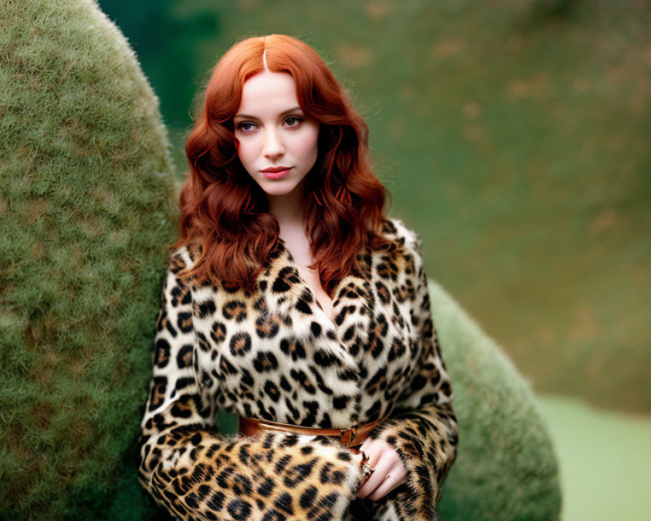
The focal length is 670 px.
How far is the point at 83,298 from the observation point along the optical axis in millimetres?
1264

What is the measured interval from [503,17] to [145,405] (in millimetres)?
3337

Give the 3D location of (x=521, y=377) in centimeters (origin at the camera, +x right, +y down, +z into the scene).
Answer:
(63, 37, 216)

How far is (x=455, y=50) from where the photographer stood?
3923mm

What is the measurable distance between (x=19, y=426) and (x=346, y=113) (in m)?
0.83

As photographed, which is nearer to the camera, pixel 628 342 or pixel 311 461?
pixel 311 461

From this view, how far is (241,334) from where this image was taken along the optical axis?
123 centimetres

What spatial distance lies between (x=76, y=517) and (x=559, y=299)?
322 cm

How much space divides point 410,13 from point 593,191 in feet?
4.83

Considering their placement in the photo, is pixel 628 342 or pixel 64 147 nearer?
pixel 64 147

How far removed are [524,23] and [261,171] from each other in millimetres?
3135

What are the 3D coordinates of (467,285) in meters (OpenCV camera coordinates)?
(0.85, 0.15, 4.04)

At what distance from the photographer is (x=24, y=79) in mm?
1213

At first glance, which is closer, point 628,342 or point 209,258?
point 209,258

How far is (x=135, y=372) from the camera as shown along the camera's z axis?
4.38ft

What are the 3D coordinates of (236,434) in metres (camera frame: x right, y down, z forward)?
(-0.17, 0.33, 1.29)

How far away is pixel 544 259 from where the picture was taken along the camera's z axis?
12.9 feet

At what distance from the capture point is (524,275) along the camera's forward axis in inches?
156

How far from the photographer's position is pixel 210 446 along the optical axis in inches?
47.2

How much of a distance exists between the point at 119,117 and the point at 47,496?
728mm

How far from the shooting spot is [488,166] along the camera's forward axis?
399cm
